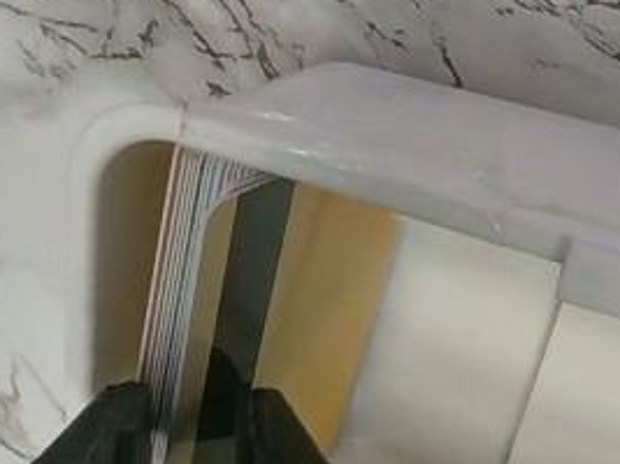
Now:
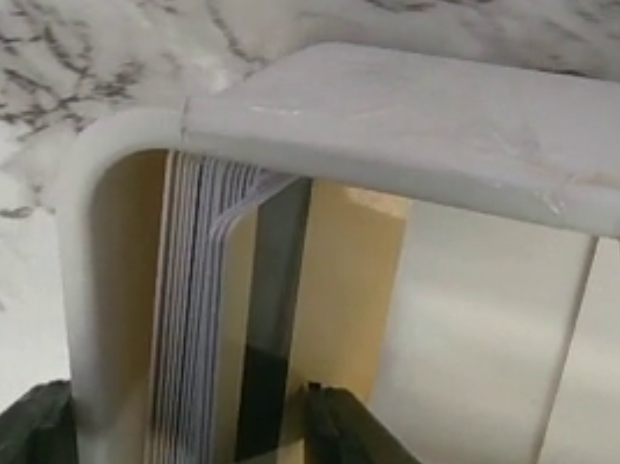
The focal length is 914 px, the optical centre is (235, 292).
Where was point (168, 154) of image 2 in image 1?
moved
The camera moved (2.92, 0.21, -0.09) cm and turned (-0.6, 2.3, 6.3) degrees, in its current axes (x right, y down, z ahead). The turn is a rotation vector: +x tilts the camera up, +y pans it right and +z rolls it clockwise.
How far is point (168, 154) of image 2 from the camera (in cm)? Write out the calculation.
Same point in image 1: it moved, so can't triangulate
Depth ≈ 11.7 cm
